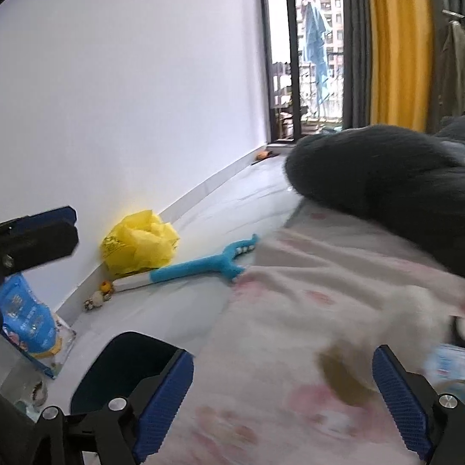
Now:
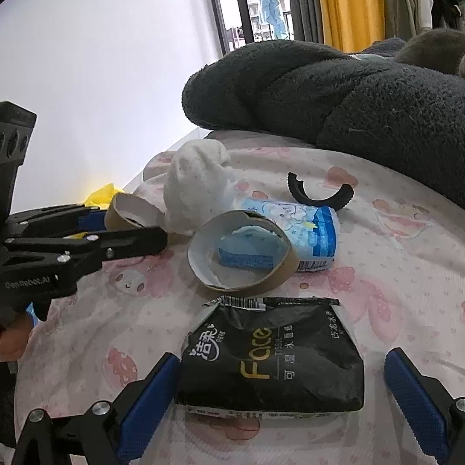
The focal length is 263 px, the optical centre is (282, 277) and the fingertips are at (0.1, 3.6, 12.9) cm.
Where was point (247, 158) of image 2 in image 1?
[396, 275]
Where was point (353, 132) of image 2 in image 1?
out of view
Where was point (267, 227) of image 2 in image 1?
out of view
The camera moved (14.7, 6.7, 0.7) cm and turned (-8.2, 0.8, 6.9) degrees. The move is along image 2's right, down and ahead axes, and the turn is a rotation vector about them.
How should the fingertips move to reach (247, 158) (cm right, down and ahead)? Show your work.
In image 1: (396, 275)
Lens distortion: too large to triangulate
Depth: about 25.0 cm
Right of the camera: about -3.6 cm
Down from the camera: about -12.2 cm
Offset = (right, down, depth) - fingertips = (-3.6, -12.2, 25.0) - (0.1, 3.6, 12.9) = (-3.7, -15.8, 12.1) cm
Would closing now pinch that exact spot? no
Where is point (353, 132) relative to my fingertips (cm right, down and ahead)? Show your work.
In image 1: out of view, so can't triangulate
Depth: about 22.4 cm
Right of the camera: about 7.0 cm
Down from the camera: about -14.3 cm
Offset = (right, down, depth) - fingertips = (7.0, -14.3, 22.4) - (0.1, 3.6, 12.9) = (6.9, -17.9, 9.5) cm
Would closing now pinch that exact spot? no
